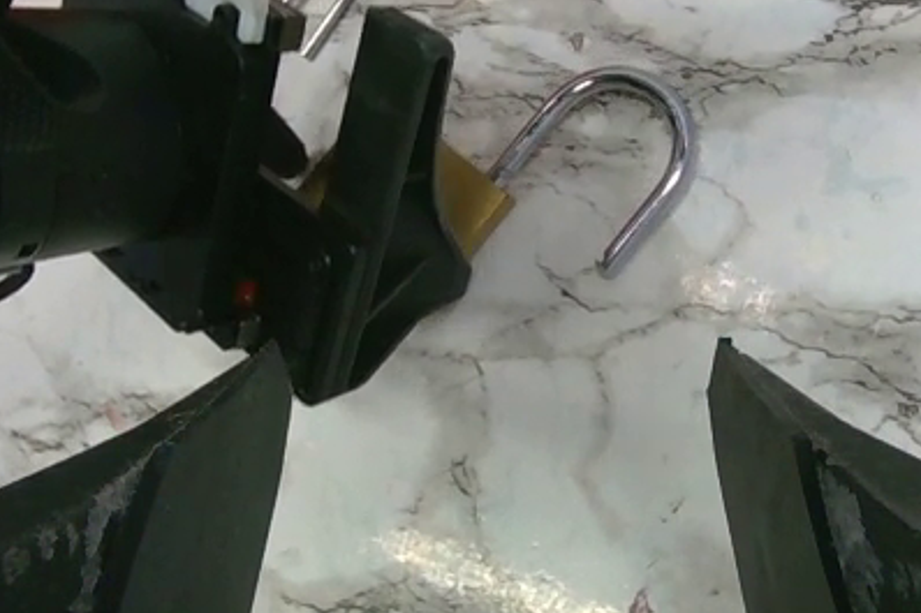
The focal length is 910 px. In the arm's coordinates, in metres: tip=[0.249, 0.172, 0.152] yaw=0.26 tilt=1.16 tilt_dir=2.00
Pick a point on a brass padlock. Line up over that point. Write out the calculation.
Brass padlock: pixel (473, 197)
Spot straight below the gripper: (684, 433)
Offset right in the image ≈ -0.062 m
Offset up in the image ≈ 0.077 m
Image right, in the arm's axes = (cos(yaw), sin(yaw)) = (cos(0.26), sin(0.26)) = (0.966, 0.257)
Image up, in the arm's axes = (-sin(yaw), cos(yaw)) = (-0.257, 0.966)
Move = offset right * image right + offset up * image up = -0.062 * (0.966, 0.257) + 0.077 * (-0.257, 0.966) = (-0.080, 0.058) m
New position = tip + move = (0.249, 0.172) + (-0.080, 0.058) = (0.169, 0.230) m
Length of the move = sqrt((-0.080)^2 + 0.058^2) = 0.099 m
Lined up before the move (within 0.02 m)? 0.099 >= 0.02, so no
